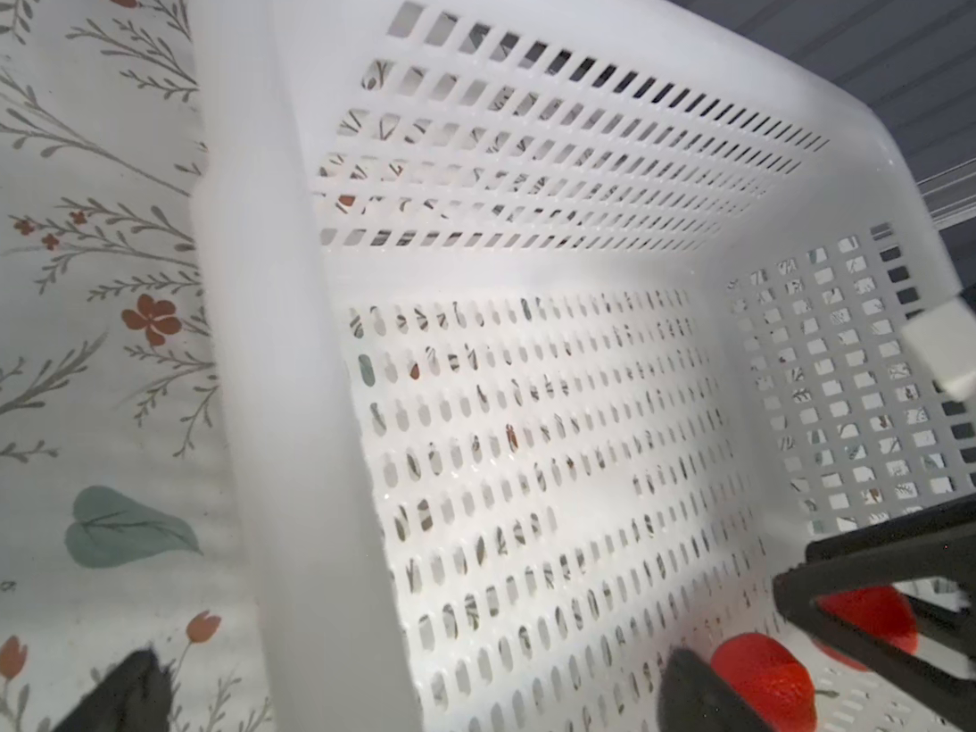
> Need to know: does aligning with the strawberry at pixel (757, 664) require a leftward move of the jaws? Answer yes or no.
No.
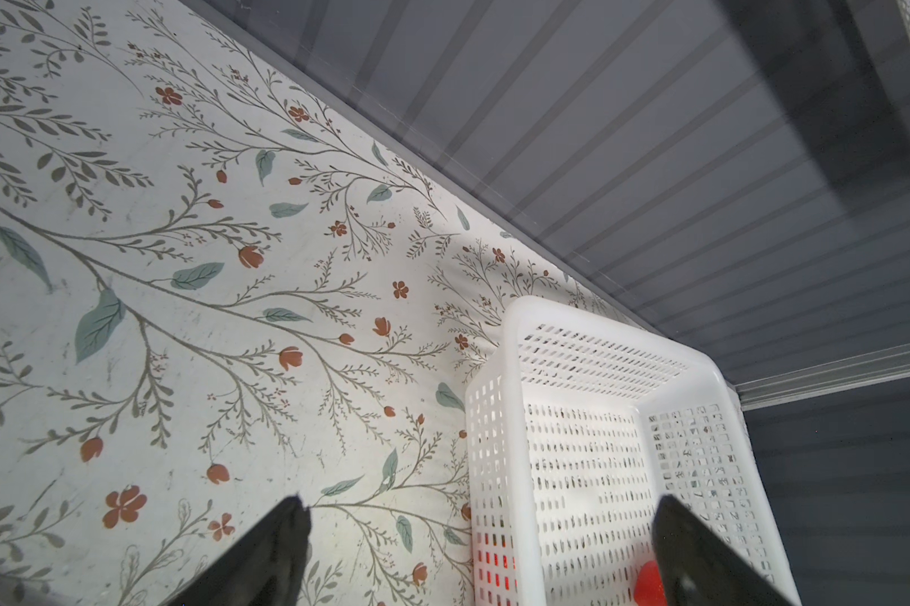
> Need to know: does aligning with the white basket at pixel (603, 421) require a leftward move of the jaws? Answer yes or no.
No.
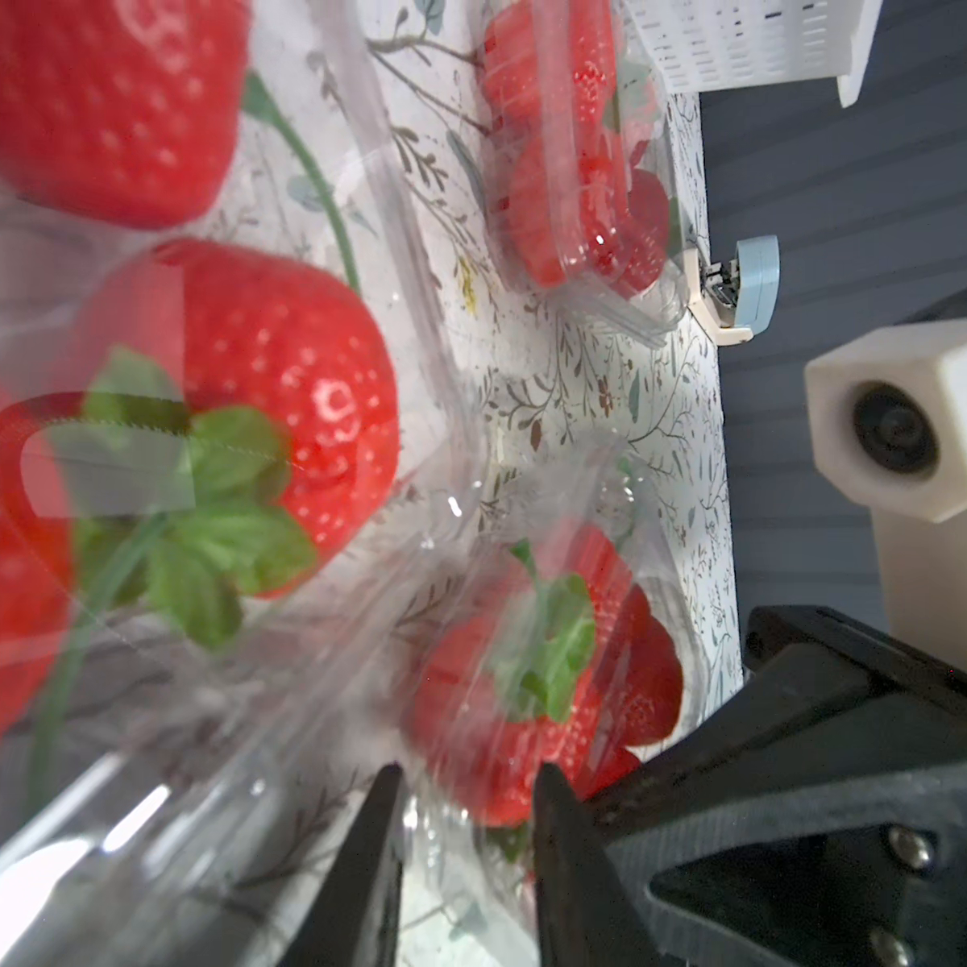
> Need to know: does aligning with the white perforated plastic basket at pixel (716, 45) require a leftward move of the jaws? Answer yes or no.
No.
